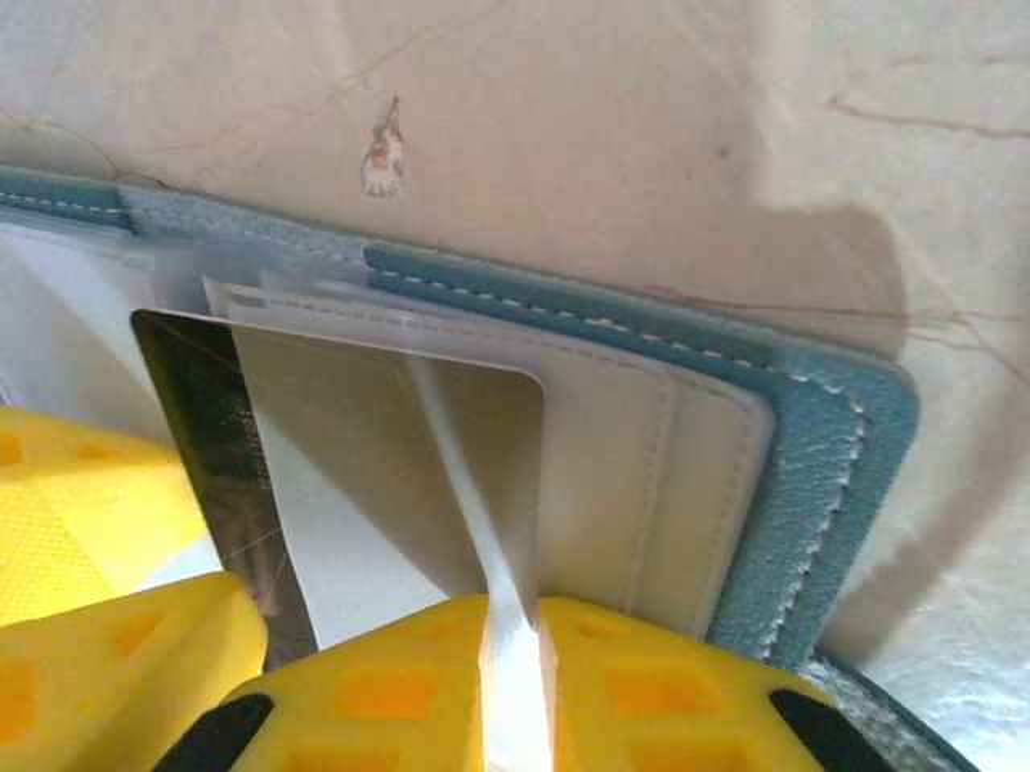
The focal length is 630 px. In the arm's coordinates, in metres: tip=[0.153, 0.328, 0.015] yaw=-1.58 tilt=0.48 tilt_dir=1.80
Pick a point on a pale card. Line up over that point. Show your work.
Pale card: at (356, 467)
Where the gripper would land: (521, 619)
Offset right in the picture: about -0.025 m
Offset up in the picture: about 0.021 m
Picture right, in the arm's axes = (cos(yaw), sin(yaw)) = (cos(-1.58), sin(-1.58)) = (-0.009, -1.000)
Picture up, in the arm's axes = (-sin(yaw), cos(yaw)) = (1.000, -0.009)
Move = offset right * picture right + offset up * picture up = -0.025 * (-0.009, -1.000) + 0.021 * (1.000, -0.009) = (0.021, 0.025) m
New position = tip + move = (0.153, 0.328) + (0.021, 0.025) = (0.174, 0.353) m
Distance to move = sqrt(0.021^2 + 0.025^2) = 0.033 m
Already lined up (within 0.02 m)? 0.033 >= 0.02, so no
